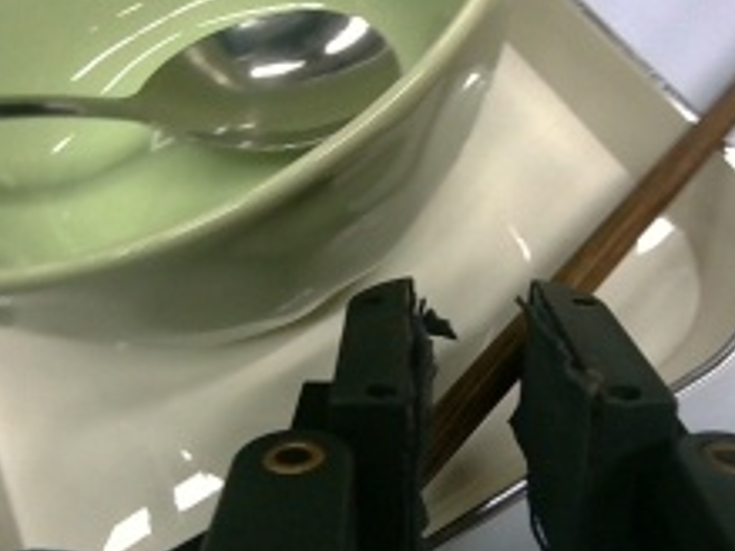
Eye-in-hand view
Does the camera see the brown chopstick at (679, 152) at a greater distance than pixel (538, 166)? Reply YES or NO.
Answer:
NO
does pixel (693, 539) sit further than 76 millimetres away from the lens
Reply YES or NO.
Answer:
NO
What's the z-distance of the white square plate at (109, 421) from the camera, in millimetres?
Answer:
Close to 141 millimetres.
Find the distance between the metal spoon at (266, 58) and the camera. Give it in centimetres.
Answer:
It's about 15 centimetres away.
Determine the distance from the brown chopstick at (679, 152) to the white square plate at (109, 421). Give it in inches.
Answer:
Best guess: 5 inches.
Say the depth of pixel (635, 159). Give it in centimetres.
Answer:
14 centimetres or so.
